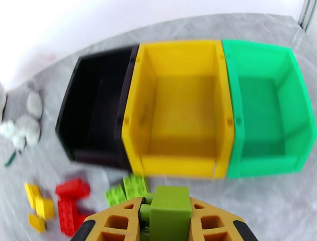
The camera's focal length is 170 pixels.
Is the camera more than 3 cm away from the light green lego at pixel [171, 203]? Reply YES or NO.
YES.
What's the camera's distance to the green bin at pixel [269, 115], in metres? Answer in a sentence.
The distance from the camera to the green bin at pixel [269, 115] is 0.228 m.
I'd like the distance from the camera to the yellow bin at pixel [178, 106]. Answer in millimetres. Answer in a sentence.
The z-distance from the camera to the yellow bin at pixel [178, 106] is 264 mm.
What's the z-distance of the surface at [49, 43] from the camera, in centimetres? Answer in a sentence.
In camera coordinates, the surface at [49, 43] has a depth of 33.5 cm.
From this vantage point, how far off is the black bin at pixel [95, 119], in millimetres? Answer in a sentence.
Measured from the camera, the black bin at pixel [95, 119] is 292 mm away.
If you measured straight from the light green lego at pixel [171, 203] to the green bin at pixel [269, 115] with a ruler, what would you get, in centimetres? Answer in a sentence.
The real-world distance between the light green lego at pixel [171, 203] and the green bin at pixel [269, 115] is approximately 23.6 cm.
